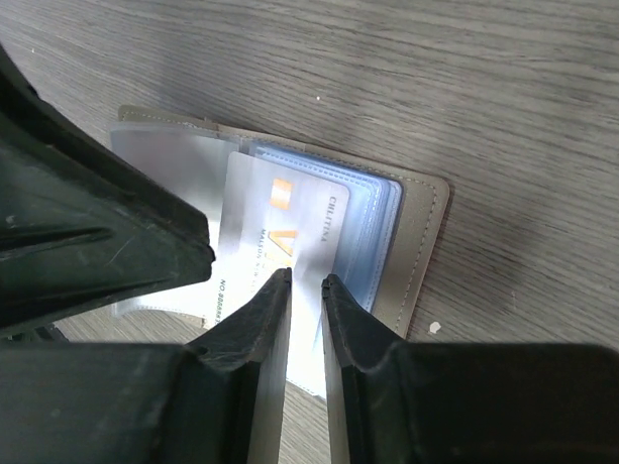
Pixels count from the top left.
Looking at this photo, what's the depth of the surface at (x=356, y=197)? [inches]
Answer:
around 5.5 inches
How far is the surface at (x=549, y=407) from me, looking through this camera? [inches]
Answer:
around 1.2 inches
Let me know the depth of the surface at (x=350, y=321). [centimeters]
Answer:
around 9.5 centimeters
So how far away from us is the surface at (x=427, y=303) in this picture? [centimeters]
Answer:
around 14.1 centimeters
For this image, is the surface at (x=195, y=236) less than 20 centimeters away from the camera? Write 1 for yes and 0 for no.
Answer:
1
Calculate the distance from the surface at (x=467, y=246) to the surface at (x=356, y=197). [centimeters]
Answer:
around 4.0 centimeters
